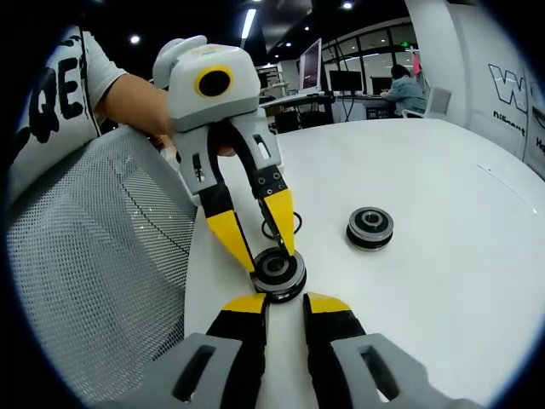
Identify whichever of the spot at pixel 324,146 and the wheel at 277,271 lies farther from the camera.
It would be the spot at pixel 324,146.
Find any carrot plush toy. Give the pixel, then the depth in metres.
I don't see any carrot plush toy in this image.
